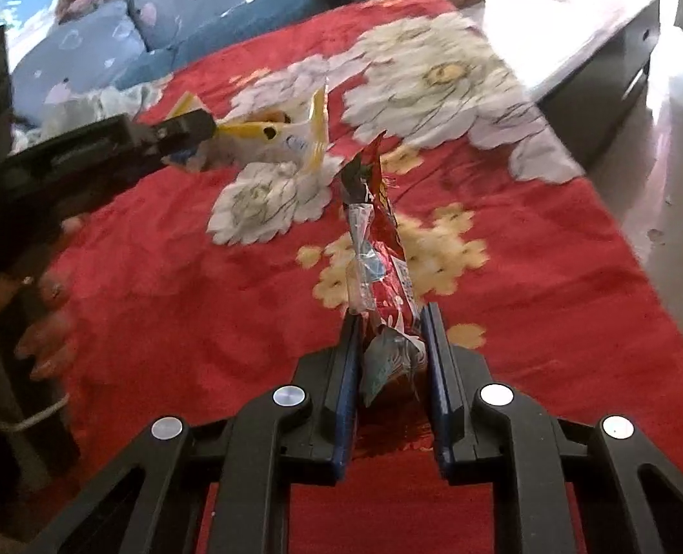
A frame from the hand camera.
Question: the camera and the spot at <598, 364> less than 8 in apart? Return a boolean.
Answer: True

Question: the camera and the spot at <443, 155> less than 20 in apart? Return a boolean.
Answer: True

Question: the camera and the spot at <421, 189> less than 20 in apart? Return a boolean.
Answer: True

